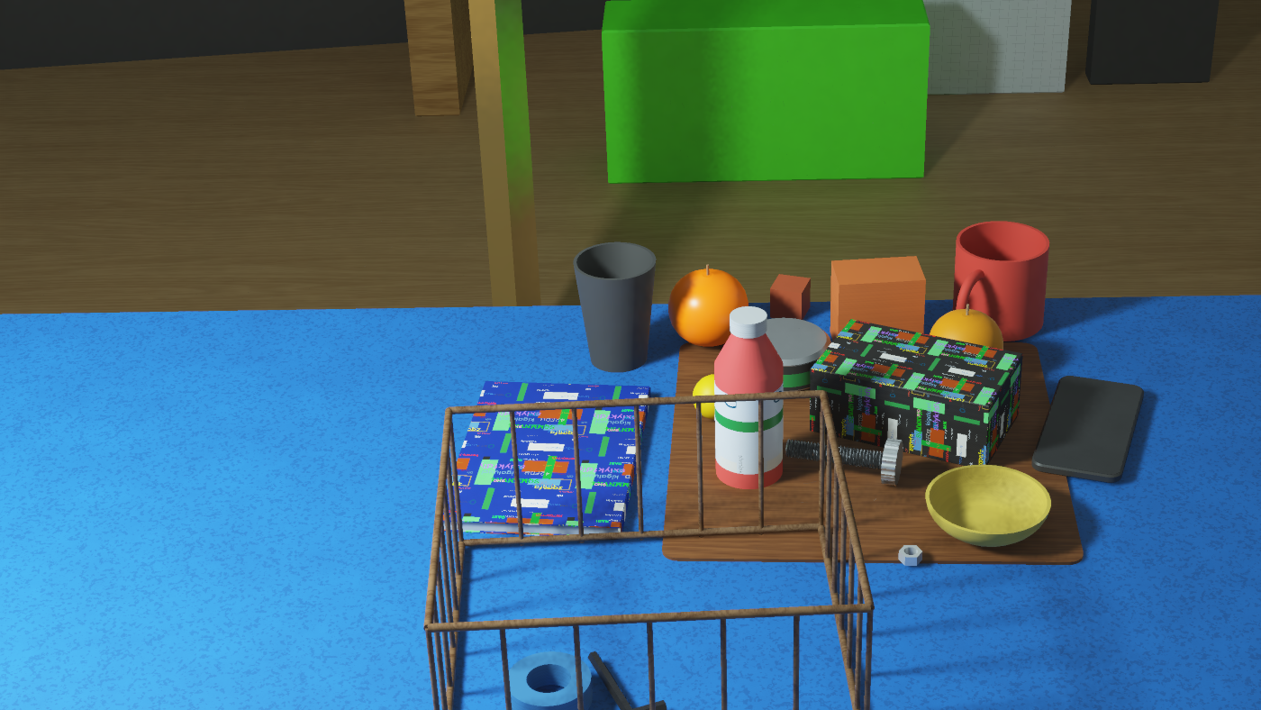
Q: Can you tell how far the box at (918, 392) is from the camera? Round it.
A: approx. 1.6 m
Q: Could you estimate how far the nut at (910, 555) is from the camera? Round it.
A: approx. 1.5 m
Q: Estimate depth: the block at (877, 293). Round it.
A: approx. 1.8 m
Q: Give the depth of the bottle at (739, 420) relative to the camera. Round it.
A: approx. 1.6 m
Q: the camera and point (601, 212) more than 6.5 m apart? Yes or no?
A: no
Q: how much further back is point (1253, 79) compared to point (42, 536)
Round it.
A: approx. 2.6 m
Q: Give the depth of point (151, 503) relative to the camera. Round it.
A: approx. 1.7 m
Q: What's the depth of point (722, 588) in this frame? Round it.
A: approx. 1.5 m
